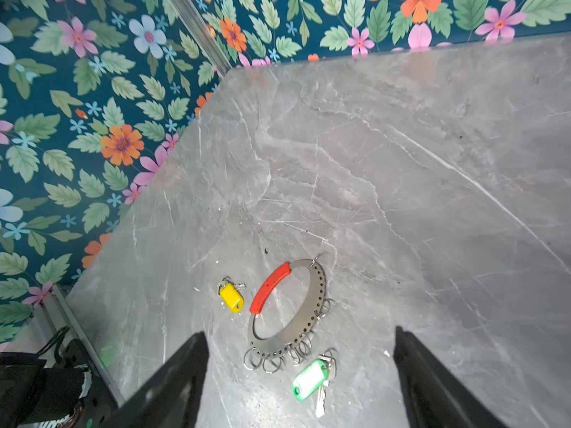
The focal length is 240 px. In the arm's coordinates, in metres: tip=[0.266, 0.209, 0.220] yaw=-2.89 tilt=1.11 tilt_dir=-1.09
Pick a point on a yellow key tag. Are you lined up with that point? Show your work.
Yellow key tag: pixel (228, 291)
Going straight down, the gripper lands at: (381, 365)
Gap right in the image ≈ -0.206 m
Gap up in the image ≈ 0.091 m
Image right, in the arm's axes = (cos(yaw), sin(yaw)) = (cos(-2.89), sin(-2.89)) = (-0.969, -0.249)
Image up, in the arm's axes = (-sin(yaw), cos(yaw)) = (0.249, -0.969)
Move = gap right × image right + gap up × image up = -0.206 × (-0.969, -0.249) + 0.091 × (0.249, -0.969) = (0.222, -0.037) m
Goal = tip + move = (0.266, 0.209) + (0.222, -0.037) = (0.488, 0.172) m
Distance to move = √(0.222² + (-0.037)²) = 0.225 m
Lined up (within 0.02 m)? 0.225 ≥ 0.02, so no
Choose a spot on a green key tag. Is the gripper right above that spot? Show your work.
Green key tag: pixel (313, 375)
Going straight down, the gripper lands at: (381, 365)
Gap right in the image ≈ -0.075 m
Gap up in the image ≈ -0.008 m
Image right, in the arm's axes = (cos(yaw), sin(yaw)) = (cos(-2.89), sin(-2.89)) = (-0.969, -0.249)
Image up, in the arm's axes = (-sin(yaw), cos(yaw)) = (0.249, -0.969)
Move = gap right × image right + gap up × image up = -0.075 × (-0.969, -0.249) + (-0.008) × (0.249, -0.969) = (0.071, 0.026) m
Goal = tip + move = (0.266, 0.209) + (0.071, 0.026) = (0.337, 0.235) m
Distance to move = √(0.071² + 0.026²) = 0.076 m
Lined up (within 0.02 m)? 0.076 ≥ 0.02, so no
